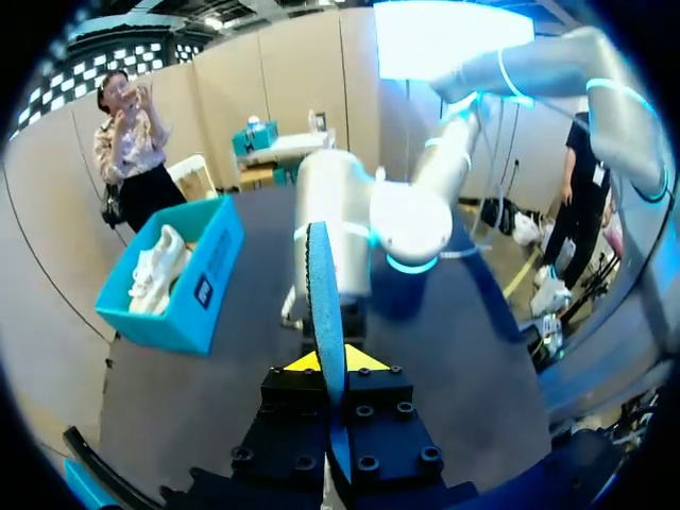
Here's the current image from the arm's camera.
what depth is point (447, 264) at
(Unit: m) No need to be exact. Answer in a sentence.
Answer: The camera is separated from point (447, 264) by 0.49 metres.
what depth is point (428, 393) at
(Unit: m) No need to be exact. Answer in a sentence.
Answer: Point (428, 393) appears at a camera distance of 0.30 metres.
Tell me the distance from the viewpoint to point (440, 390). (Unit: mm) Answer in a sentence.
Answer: The camera sees point (440, 390) at a depth of 299 millimetres.
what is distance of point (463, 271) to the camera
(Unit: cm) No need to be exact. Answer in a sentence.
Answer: The camera is separated from point (463, 271) by 47 centimetres.
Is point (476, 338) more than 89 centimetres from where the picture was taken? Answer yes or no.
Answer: no
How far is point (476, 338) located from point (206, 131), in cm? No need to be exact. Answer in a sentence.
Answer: The 3D distance between point (476, 338) and point (206, 131) comes to 281 centimetres.
